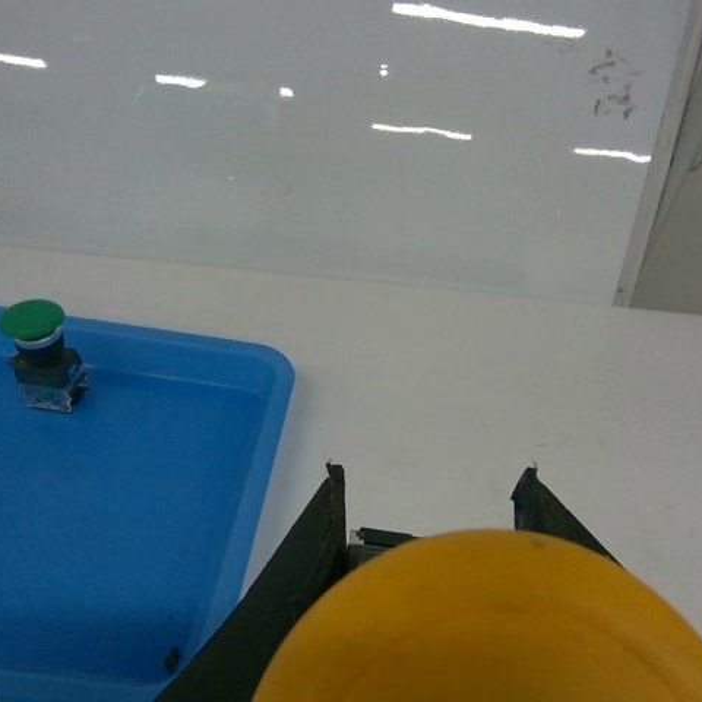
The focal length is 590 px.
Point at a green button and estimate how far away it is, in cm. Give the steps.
Pixel: (29, 321)
Edges: (0, 320), (63, 320)
Size in the image = 63 - 0 = 63 px
Real size ≈ 3.8 cm
Depth = focal length · real size / size in the image = 590 · 3.8 / 63 = 35.6 cm
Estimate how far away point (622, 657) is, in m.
0.065
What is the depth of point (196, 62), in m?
0.521
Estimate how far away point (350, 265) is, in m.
0.610
